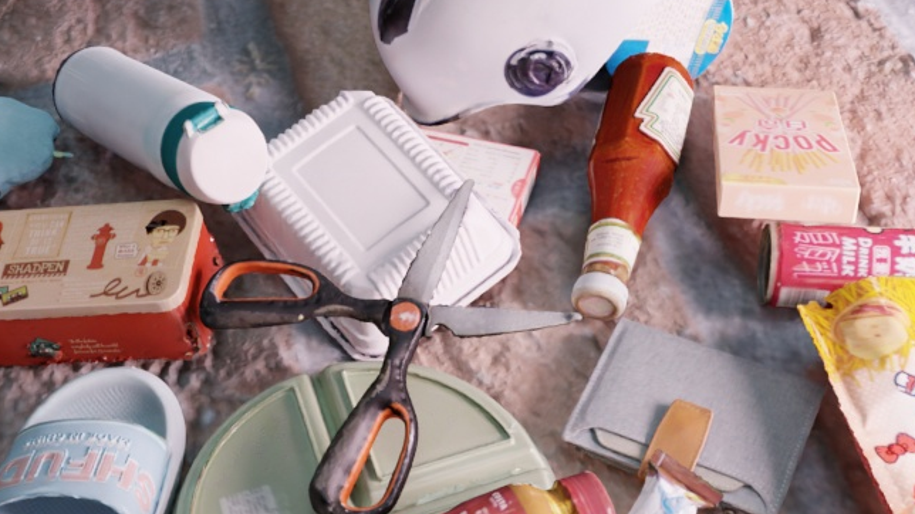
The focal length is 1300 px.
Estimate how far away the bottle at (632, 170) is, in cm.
86.8
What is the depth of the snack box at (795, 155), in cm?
86.5
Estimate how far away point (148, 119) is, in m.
0.837
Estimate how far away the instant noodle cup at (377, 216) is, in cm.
84.2
